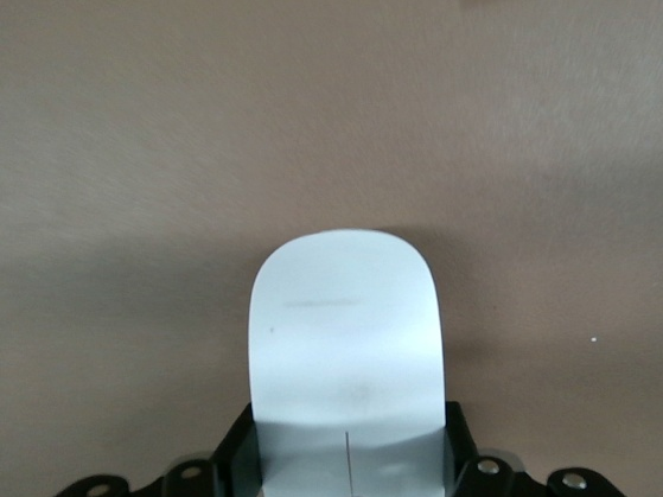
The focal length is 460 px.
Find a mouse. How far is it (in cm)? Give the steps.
Position in the image: (346, 339)
Edge pixels: (250, 378), (444, 378)
Size in the image = 444 − 250 = 194 px
True size ≈ 6.0 cm
Depth = focal length × true size ÷ size in the image = 460 × 6.0 ÷ 194 = 14.2 cm
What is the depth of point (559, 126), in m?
0.155
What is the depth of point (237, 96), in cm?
15.8
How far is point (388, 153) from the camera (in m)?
0.158
